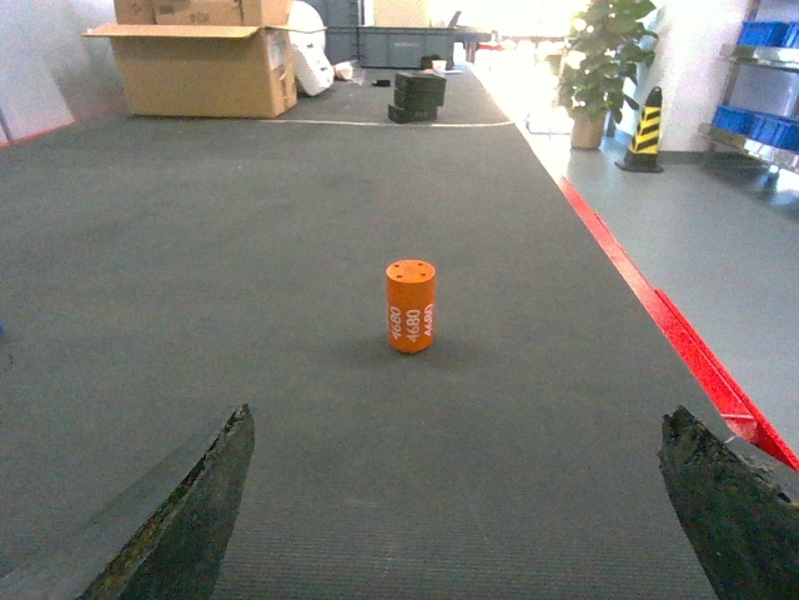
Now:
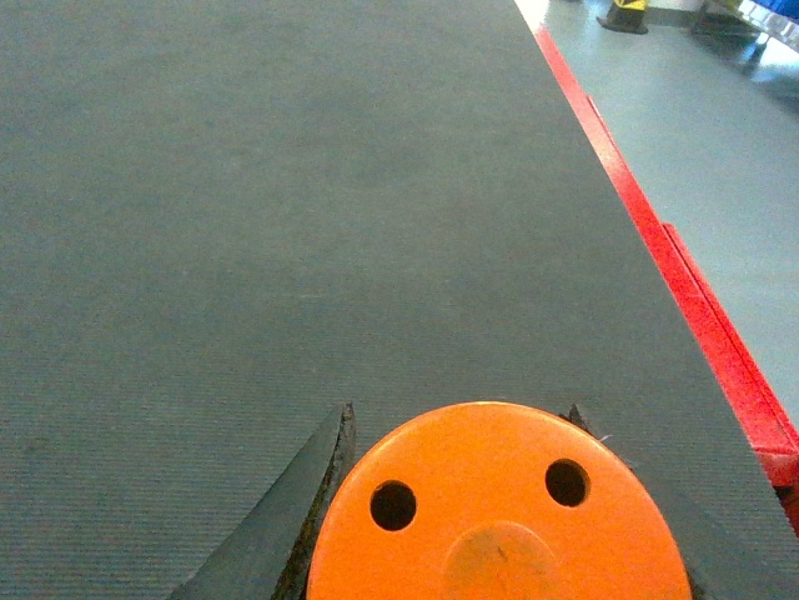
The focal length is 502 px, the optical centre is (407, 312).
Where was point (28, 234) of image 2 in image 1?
[223, 306]
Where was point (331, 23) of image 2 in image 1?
[398, 177]
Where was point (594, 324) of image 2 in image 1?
[603, 347]
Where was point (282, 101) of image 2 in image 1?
[371, 227]
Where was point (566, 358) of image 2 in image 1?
[583, 366]
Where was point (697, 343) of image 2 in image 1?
[679, 357]
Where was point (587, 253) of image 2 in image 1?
[597, 308]
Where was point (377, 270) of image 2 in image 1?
[449, 320]
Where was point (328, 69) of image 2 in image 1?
[400, 206]
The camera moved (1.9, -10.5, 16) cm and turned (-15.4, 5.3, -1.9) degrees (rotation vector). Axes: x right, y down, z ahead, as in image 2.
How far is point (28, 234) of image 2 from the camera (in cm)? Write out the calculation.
In image 1: (223, 306)
Lens distortion: small
Corrected for the turn = (223, 306) rotated by (15.4, -5.3, 1.9) degrees = (161, 156)
Shift in x = 161 - 28 = 133 px
Pixels from centre = 161 - 407 = -246 px
Depth = (focal length · move right - pixels from centre · move ahead) / shift = (502 · 1.9 - (-246) · 16) / 133 = (953.8 - (-3936)) / 133 = 4889.8 / 133 = 36.8 cm
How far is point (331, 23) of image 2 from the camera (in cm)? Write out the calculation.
In image 1: (398, 177)
Lens distortion: small
Corrected for the turn = (398, 177) rotated by (15.4, -5.3, 1.9) degrees = (355, 14)
Shift in x = 355 - 331 = 24 px
Pixels from centre = 355 - 407 = -52 px
Depth = (focal length · move right - pixels from centre · move ahead) / shift = (502 · 1.9 - (-52) · 16) / 24 = (953.8 - (-832)) / 24 = 1785.8 / 24 = 74.4 cm
